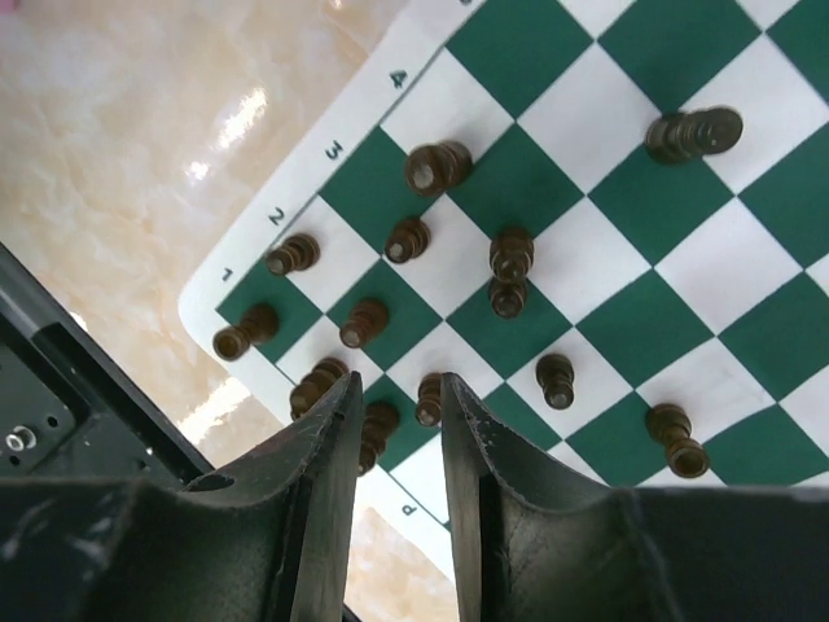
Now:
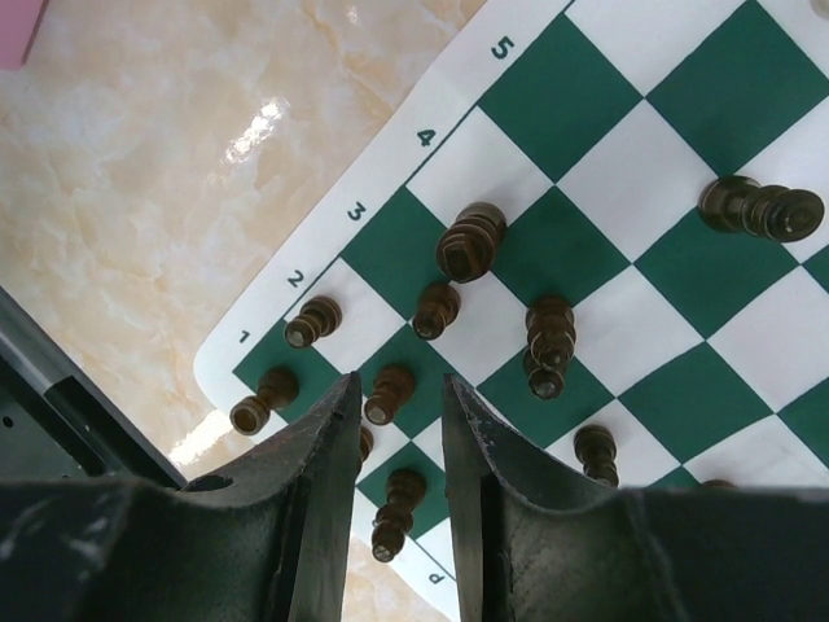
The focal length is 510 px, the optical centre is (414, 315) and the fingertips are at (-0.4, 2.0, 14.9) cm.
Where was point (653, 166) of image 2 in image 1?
[603, 104]
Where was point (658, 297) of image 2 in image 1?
[610, 227]
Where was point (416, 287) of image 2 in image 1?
[389, 222]
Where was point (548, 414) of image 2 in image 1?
[512, 341]
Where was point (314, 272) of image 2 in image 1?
[293, 210]
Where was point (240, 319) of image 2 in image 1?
[223, 257]
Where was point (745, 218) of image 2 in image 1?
[679, 140]
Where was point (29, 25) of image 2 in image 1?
out of view
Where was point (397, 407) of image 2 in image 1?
[370, 335]
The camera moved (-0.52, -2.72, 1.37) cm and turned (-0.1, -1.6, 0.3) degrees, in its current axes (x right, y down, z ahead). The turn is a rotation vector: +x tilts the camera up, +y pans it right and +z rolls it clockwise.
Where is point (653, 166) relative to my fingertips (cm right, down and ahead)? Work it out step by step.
Match in image 1: (603, 104)
Lens distortion: small
Corrected for the turn = (603, 104) rotated by (0.1, 1.6, -0.3) degrees = (618, 100)
Parallax in y = 100 - 166 = -66 px
Pixels from centre = 100 - 315 = -215 px
Depth = (focal length * move down - pixels from centre * move ahead) / parallax = (510 * (-2.72) - (-215) * 1.37) / (-66) = (-1387.2 - (-294.55)) / (-66) = -1092.65 / (-66) = 16.6 cm
Right of the camera = (x - centre x) * depth / focal length = (653 - 414) * 16.6 / 510 = 7.8 cm
Down from the camera = (y - centre y) * depth / focal length = (166 - 315) * 16.6 / 510 = -4.8 cm
Offset = (right, down, depth) - fingertips = (7.8, -4.8, 16.6) - (-0.4, 2.0, 14.9) = (8.2, -6.8, 1.7) cm
Between the fingers? no
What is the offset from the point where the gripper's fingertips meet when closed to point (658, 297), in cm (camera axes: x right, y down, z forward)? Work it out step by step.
Match in image 1: (610, 227)
Lens distortion: small
Corrected for the turn = (610, 227) rotated by (0.1, 1.6, -0.3) degrees = (626, 224)
Parallax in y = 224 - 297 = -73 px
Pixels from centre = 224 - 315 = -91 px
Depth = (focal length * move down - pixels from centre * move ahead) / parallax = (510 * (-2.72) - (-91) * 1.37) / (-73) = (-1387.2 - (-124.67)) / (-73) = -1262.53 / (-73) = 17.3 cm
Right of the camera = (x - centre x) * depth / focal length = (658 - 414) * 17.3 / 510 = 8.3 cm
Down from the camera = (y - centre y) * depth / focal length = (297 - 315) * 17.3 / 510 = -0.6 cm
Offset = (right, down, depth) - fingertips = (8.3, -0.6, 17.3) - (-0.4, 2.0, 14.9) = (8.7, -2.6, 2.4) cm
Between the fingers? no
